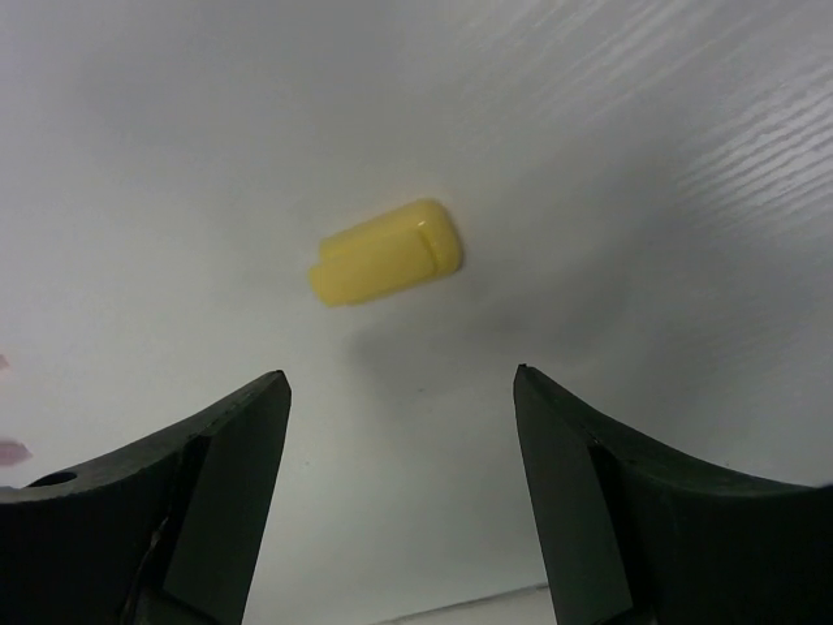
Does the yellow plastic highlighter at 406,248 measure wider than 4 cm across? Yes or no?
no

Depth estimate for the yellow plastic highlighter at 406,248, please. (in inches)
5.9

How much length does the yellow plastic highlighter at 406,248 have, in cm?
4.8

